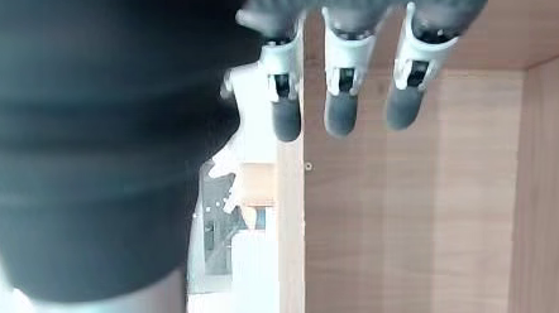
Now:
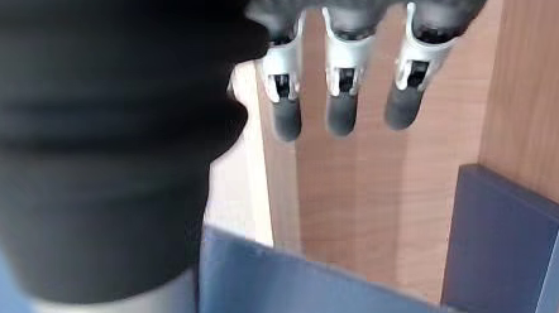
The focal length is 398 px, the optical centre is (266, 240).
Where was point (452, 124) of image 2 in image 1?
out of view
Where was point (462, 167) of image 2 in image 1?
out of view
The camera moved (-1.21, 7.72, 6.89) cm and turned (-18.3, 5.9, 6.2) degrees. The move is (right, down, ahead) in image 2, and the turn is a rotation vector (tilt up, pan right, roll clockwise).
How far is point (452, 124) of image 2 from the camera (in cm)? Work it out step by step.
Match in image 1: out of view, so can't triangulate
Depth by eye ≈ 54.4 cm
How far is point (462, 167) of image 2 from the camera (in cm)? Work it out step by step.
Match in image 1: out of view, so can't triangulate
Depth by eye ≈ 56.7 cm
